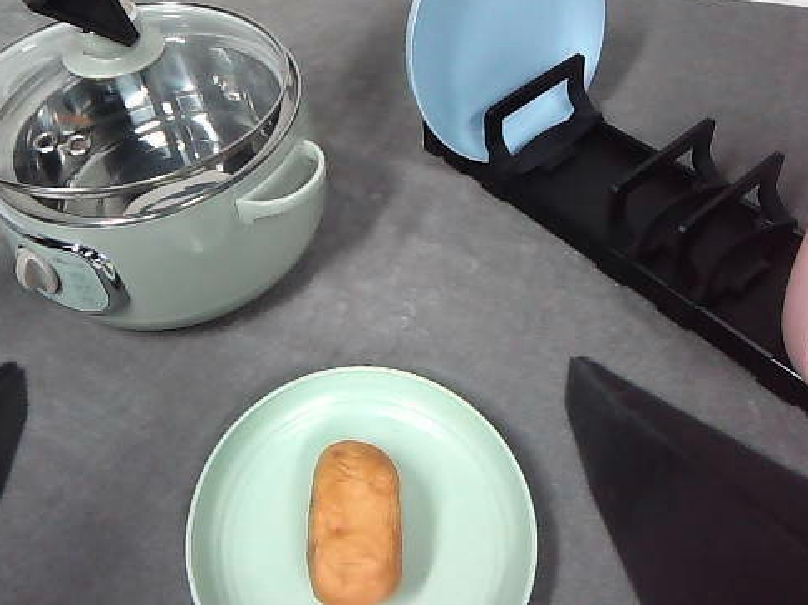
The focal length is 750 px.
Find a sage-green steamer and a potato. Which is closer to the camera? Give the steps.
Sage-green steamer: at (200, 263), depth ≈ 51.0 cm
Potato: at (353, 517), depth ≈ 40.6 cm
Compare the depths: 40.6 < 51.0
Answer: potato
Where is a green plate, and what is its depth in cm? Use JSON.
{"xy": [248, 504], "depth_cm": 46.7}
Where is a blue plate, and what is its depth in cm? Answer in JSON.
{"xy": [506, 5], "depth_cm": 61.7}
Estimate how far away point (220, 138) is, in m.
0.62
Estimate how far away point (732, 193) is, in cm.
49.8
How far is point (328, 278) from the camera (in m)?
0.59
